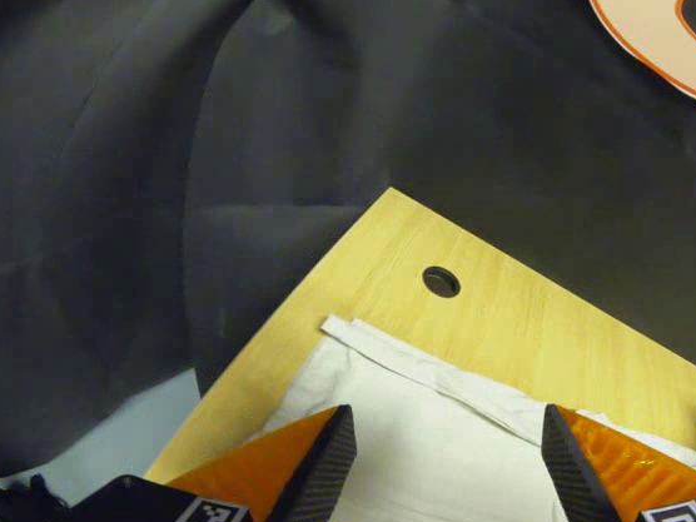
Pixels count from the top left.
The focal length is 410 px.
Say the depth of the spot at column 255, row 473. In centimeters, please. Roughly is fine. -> 10 cm
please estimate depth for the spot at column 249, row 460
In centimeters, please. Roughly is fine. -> 11 cm
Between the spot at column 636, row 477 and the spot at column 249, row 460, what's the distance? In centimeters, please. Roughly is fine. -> 12 cm
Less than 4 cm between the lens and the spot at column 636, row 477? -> No
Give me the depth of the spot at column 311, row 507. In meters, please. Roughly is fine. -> 0.10 m
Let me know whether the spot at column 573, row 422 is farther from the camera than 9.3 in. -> No
